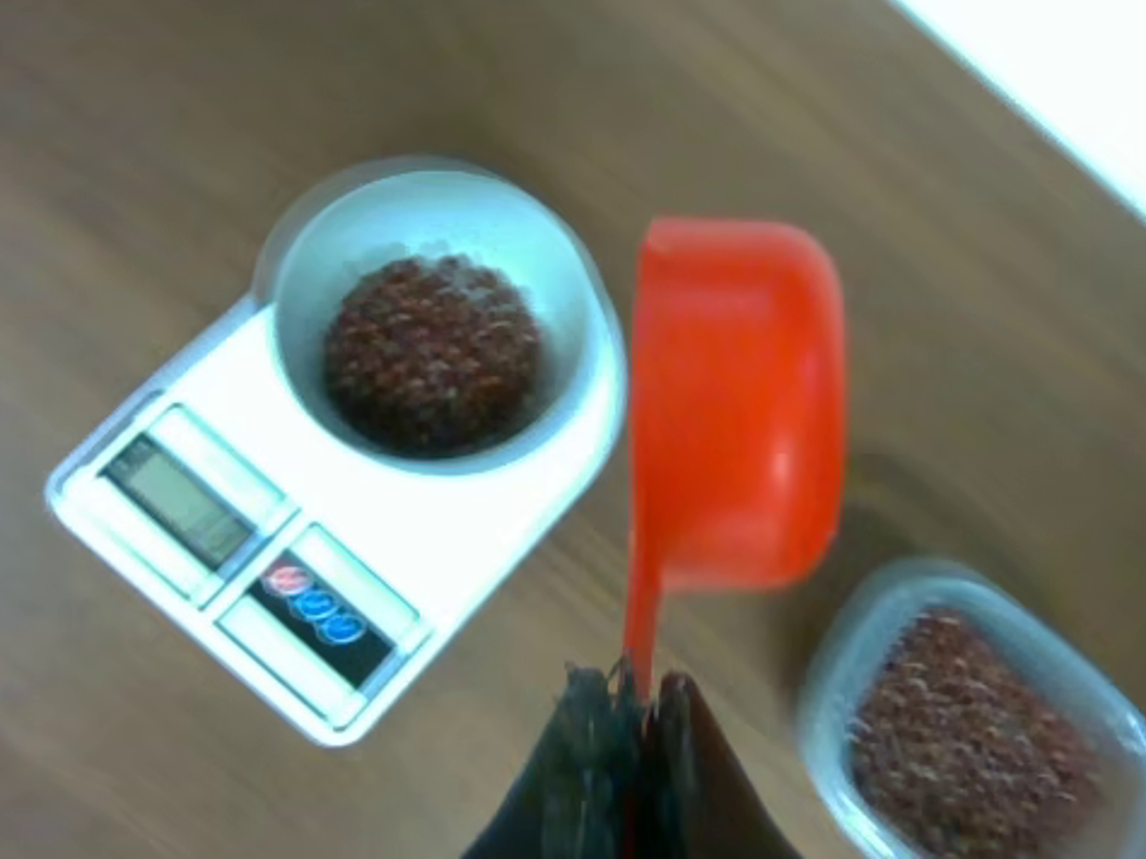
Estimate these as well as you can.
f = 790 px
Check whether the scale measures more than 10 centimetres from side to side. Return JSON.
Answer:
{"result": true}
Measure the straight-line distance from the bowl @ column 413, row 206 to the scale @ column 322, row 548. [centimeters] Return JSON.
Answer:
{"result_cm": 14.3}
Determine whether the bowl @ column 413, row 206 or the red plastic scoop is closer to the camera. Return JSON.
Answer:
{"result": "red plastic scoop"}
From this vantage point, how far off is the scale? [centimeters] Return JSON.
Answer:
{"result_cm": 31.9}
